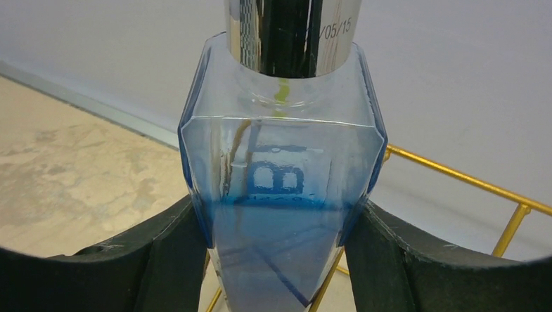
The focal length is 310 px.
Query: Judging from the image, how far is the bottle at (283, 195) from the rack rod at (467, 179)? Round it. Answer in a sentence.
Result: The direct distance between the bottle at (283, 195) and the rack rod at (467, 179) works out to 0.27 m.
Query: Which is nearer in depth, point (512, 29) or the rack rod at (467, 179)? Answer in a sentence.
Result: In the depth comparison of point (512, 29) and the rack rod at (467, 179), the closer one is point (512, 29).
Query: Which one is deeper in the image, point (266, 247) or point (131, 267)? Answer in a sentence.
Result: Of the pair point (131, 267) and point (266, 247), the one farther out is point (266, 247).
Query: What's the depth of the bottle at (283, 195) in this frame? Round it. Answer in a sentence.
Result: The depth of the bottle at (283, 195) is 0.10 m.
